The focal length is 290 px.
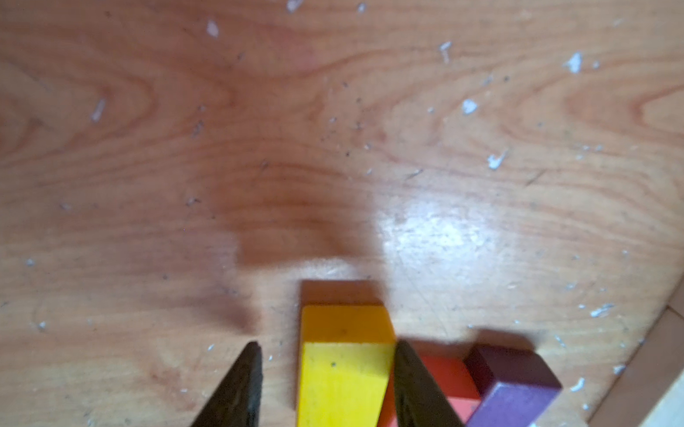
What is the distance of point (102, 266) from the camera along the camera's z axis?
0.09m

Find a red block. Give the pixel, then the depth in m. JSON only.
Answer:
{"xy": [447, 377], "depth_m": 0.115}

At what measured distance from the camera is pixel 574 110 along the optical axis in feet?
0.26

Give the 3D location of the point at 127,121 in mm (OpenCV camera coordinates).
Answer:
(-52, -21, 67)

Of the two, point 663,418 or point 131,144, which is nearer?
point 131,144

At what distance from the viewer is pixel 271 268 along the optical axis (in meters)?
0.09

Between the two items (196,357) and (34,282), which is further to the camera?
(196,357)

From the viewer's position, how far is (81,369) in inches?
4.06

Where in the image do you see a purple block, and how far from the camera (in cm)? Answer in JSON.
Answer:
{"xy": [512, 398], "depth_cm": 11.5}

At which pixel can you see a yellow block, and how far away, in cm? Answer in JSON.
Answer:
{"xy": [338, 398], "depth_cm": 10.2}

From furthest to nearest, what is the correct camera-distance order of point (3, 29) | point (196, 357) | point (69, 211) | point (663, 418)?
point (663, 418), point (196, 357), point (69, 211), point (3, 29)

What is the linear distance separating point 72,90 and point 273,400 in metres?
0.12

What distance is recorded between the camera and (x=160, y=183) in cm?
7.5

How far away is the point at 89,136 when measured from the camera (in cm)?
6.7

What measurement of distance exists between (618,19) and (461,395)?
0.12m

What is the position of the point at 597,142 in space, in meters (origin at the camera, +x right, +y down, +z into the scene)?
(0.072, -0.019, 0.085)

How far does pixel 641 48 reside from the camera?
7.4 cm

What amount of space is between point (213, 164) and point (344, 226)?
0.132ft

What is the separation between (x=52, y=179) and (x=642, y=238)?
18.0 cm

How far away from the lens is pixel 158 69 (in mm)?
63
